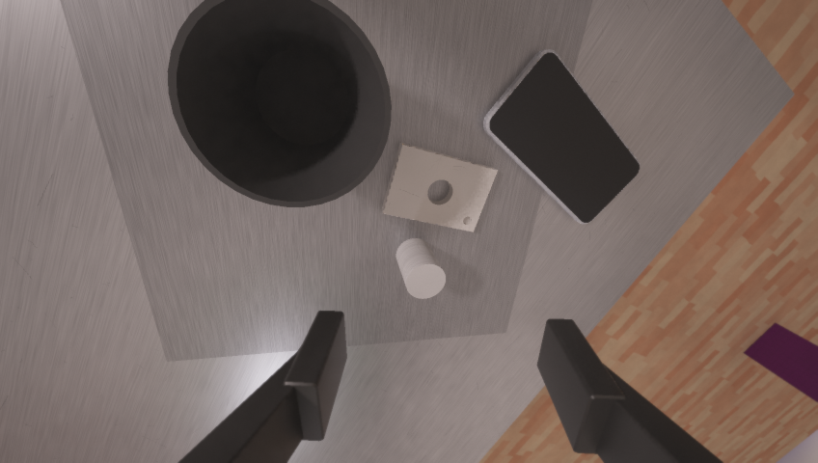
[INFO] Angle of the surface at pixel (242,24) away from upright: 10°
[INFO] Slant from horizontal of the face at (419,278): 0°
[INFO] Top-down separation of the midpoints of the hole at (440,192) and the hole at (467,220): 4 cm
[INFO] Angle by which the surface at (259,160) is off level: 80°
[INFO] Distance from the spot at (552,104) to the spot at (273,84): 19 cm
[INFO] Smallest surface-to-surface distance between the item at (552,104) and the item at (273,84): 9 cm
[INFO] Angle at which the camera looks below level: 62°
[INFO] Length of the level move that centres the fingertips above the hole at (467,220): 7 cm
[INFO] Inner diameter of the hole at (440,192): 2 cm
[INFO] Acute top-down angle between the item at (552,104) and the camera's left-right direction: 40°
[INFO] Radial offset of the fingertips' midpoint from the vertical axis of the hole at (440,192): 4 cm
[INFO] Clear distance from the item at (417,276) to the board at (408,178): 2 cm
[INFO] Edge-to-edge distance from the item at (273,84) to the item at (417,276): 9 cm
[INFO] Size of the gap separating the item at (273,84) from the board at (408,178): 4 cm
